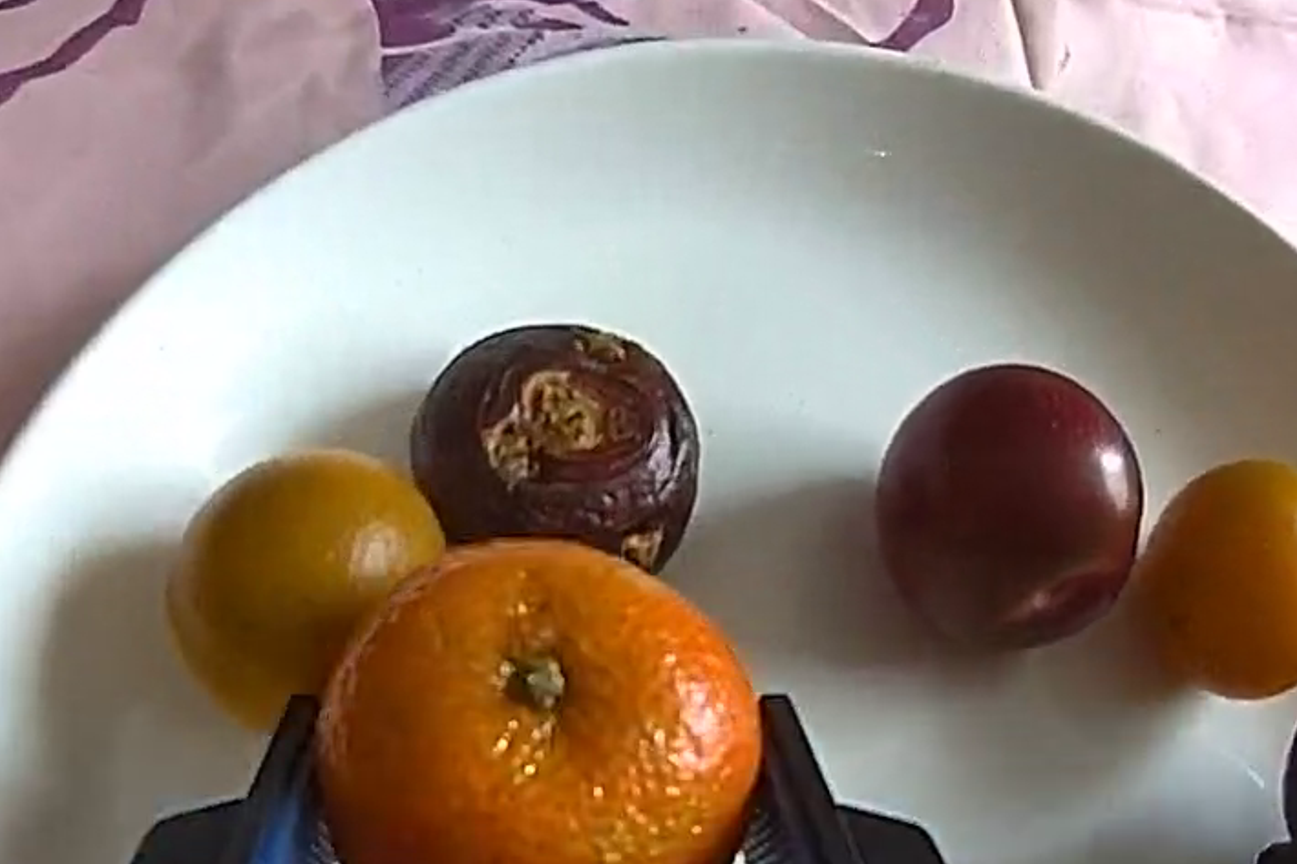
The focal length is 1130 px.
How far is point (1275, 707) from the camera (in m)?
0.156
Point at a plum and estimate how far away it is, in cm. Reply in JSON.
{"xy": [1011, 505], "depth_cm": 13.5}
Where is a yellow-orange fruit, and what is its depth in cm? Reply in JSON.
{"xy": [302, 594], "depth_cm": 12.6}
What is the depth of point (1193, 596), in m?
0.143
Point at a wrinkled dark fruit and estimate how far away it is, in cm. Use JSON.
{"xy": [556, 453], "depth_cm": 14.7}
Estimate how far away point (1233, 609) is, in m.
0.139
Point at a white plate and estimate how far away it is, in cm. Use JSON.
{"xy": [901, 189], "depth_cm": 18.1}
